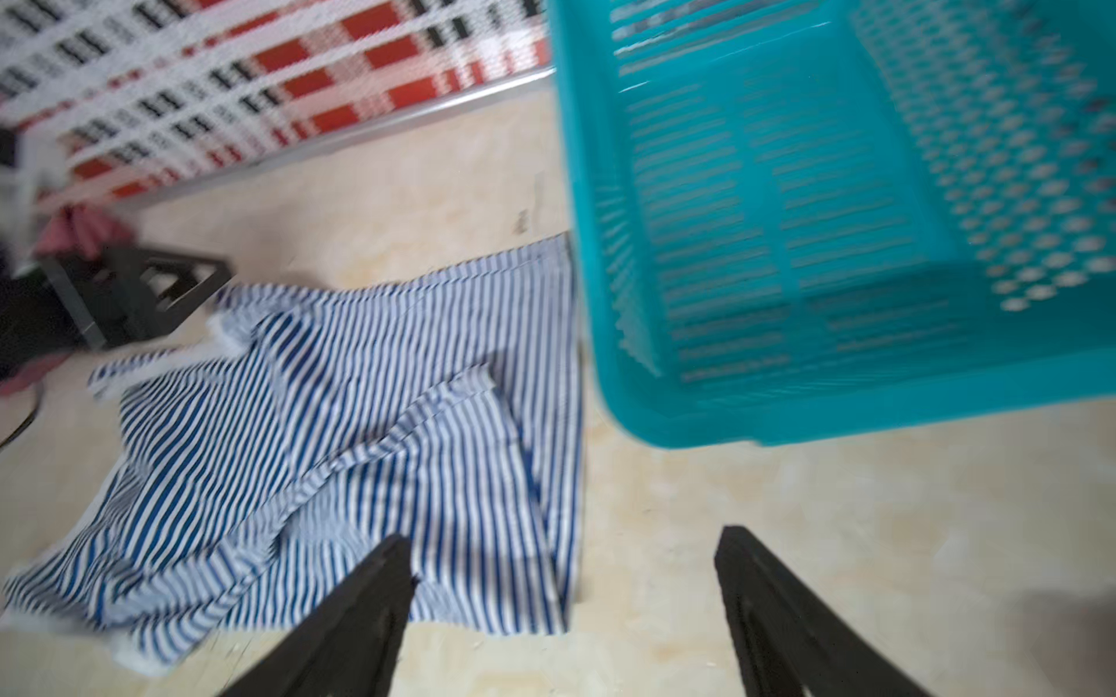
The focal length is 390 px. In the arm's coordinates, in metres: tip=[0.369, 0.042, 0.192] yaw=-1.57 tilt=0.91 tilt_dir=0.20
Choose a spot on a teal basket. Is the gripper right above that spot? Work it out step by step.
Teal basket: at (843, 170)
Going straight down, the gripper lands at: (629, 546)
Error right in the image ≈ 0.177 m
Error up in the image ≈ 0.240 m
Image right, in the arm's axes = (cos(yaw), sin(yaw)) = (cos(-1.57), sin(-1.57)) = (0.001, -1.000)
Image up, in the arm's axes = (-sin(yaw), cos(yaw)) = (1.000, 0.001)
Move = error right · image right + error up · image up = 0.177 · (0.001, -1.000) + 0.240 · (1.000, 0.001) = (0.240, -0.177) m
New position = tip + move = (0.369, 0.042) + (0.240, -0.177) = (0.609, -0.135) m
Distance to move = √(0.240² + (-0.177)²) = 0.298 m
Lined up (within 0.02 m)? 0.298 ≥ 0.02, so no
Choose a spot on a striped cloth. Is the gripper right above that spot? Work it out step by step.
Striped cloth: at (389, 412)
Going straight down, the gripper lands at: (629, 546)
Error right in the image ≈ -0.197 m
Error up in the image ≈ 0.094 m
Image right, in the arm's axes = (cos(yaw), sin(yaw)) = (cos(-1.57), sin(-1.57)) = (0.001, -1.000)
Image up, in the arm's axes = (-sin(yaw), cos(yaw)) = (1.000, 0.001)
Move = error right · image right + error up · image up = -0.197 · (0.001, -1.000) + 0.094 · (1.000, 0.001) = (0.094, 0.197) m
New position = tip + move = (0.369, 0.042) + (0.094, 0.197) = (0.463, 0.239) m
Distance to move = √(0.094² + 0.197²) = 0.218 m
Lined up (within 0.02 m)? 0.218 ≥ 0.02, so no
